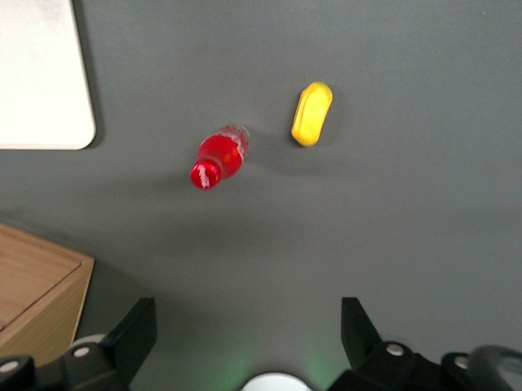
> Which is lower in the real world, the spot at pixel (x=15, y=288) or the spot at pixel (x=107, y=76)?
the spot at pixel (x=107, y=76)
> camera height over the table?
18.0 inches
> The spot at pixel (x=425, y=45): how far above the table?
0.0 inches
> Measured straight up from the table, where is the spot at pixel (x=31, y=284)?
3.7 inches
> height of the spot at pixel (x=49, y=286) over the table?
3.5 inches
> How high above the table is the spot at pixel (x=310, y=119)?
1.8 inches
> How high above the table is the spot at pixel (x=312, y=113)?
1.8 inches
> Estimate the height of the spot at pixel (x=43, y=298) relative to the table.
4.4 inches
